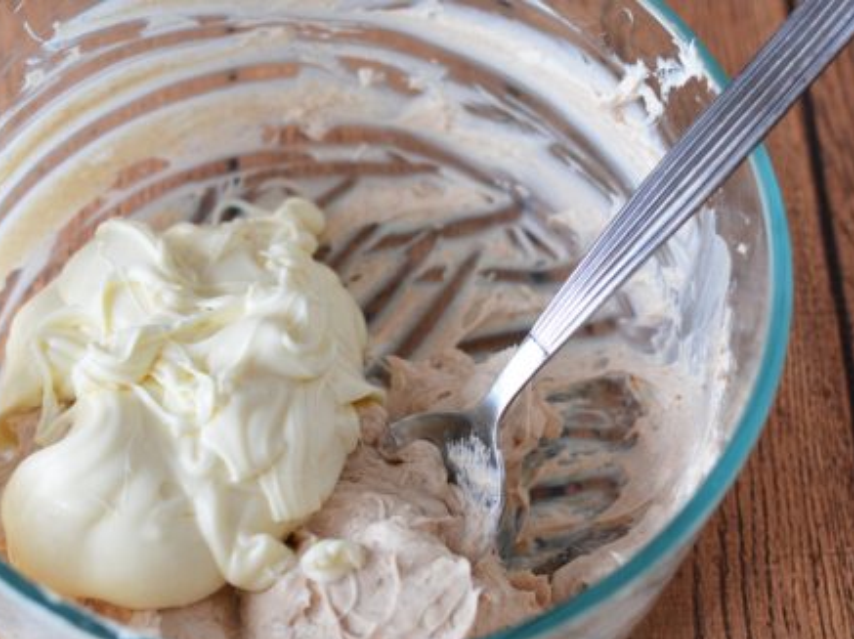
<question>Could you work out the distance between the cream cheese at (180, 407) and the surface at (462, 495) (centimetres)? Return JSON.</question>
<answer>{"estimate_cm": 6.6}</answer>
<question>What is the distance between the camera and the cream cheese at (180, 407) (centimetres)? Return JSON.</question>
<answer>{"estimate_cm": 48.2}</answer>
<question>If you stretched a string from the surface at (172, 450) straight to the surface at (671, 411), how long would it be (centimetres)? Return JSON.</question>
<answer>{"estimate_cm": 11.4}</answer>
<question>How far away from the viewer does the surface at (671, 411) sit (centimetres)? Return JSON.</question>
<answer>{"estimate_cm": 51.6}</answer>
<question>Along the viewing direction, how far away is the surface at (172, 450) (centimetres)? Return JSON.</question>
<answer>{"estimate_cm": 47.9}</answer>
